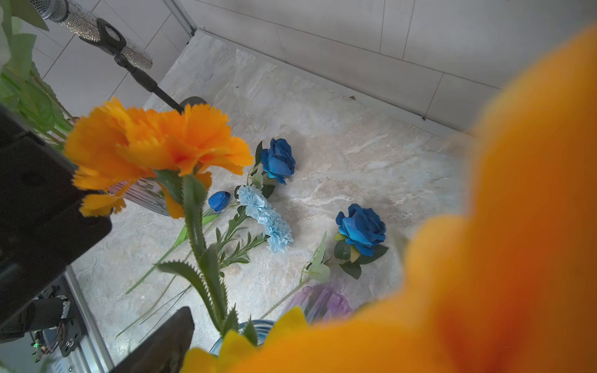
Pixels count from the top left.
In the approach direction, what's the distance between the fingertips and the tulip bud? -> 31.4 centimetres
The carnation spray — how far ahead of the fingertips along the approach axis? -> 24.6 centimetres
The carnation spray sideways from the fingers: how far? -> 4.7 centimetres left
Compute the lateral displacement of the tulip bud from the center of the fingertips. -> 15.0 centimetres left
